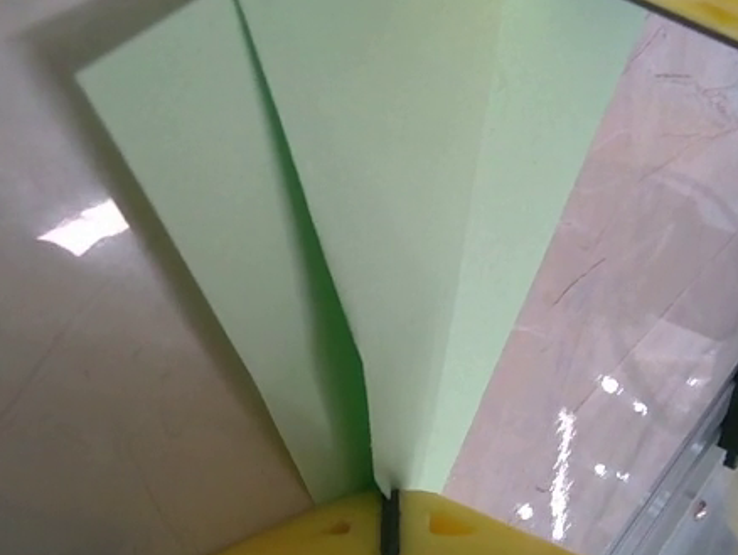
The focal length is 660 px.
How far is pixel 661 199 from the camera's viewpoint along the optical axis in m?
0.137

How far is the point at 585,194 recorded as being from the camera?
109 millimetres

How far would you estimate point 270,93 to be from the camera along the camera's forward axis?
5.6 centimetres

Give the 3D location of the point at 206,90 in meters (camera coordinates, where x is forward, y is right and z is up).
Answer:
(0.052, -0.013, 0.015)

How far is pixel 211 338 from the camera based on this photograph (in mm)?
61

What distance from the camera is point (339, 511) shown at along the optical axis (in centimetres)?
8.2

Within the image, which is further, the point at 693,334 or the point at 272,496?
the point at 693,334

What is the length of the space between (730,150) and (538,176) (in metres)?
0.094

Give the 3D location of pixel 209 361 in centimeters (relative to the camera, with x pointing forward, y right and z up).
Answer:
(6.2, -1.5, -0.8)

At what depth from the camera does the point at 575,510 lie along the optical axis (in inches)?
6.78

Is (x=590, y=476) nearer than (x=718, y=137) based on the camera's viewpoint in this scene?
No

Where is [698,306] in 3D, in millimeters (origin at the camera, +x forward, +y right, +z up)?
(192, 97, -8)

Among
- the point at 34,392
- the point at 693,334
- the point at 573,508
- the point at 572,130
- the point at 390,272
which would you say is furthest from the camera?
the point at 693,334

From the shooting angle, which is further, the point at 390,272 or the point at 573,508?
the point at 573,508

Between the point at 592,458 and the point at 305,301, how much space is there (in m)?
0.125

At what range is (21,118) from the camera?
0.142 ft

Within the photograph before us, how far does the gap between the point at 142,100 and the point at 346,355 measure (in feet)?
0.124

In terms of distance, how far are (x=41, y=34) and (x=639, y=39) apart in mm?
91

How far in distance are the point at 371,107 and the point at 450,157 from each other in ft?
0.051

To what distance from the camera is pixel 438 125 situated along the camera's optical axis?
7.3 centimetres

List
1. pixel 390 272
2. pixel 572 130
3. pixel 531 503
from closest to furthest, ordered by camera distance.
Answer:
pixel 390 272 → pixel 572 130 → pixel 531 503

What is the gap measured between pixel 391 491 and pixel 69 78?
6.5 centimetres

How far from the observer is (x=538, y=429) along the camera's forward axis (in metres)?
0.131
